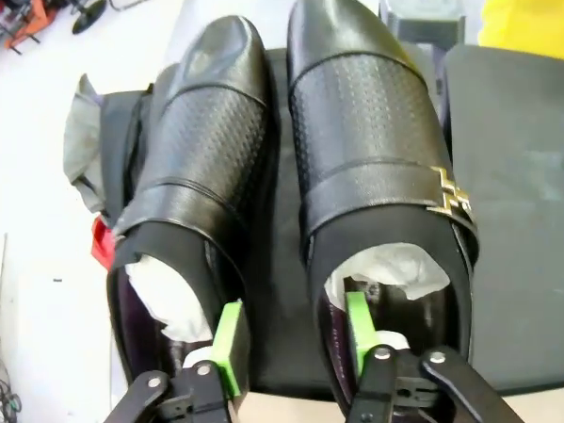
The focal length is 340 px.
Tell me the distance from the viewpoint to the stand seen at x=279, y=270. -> ~23.7 cm
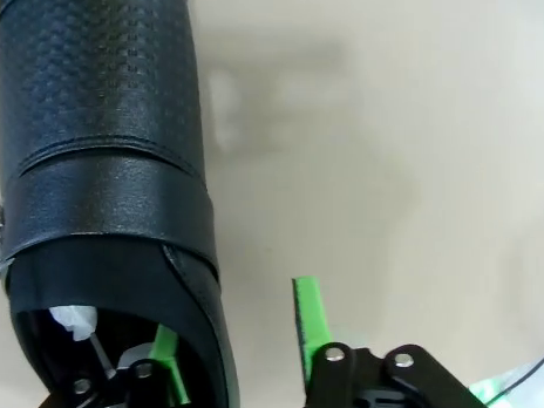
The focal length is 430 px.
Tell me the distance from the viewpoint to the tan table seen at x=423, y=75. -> ~19.8 cm
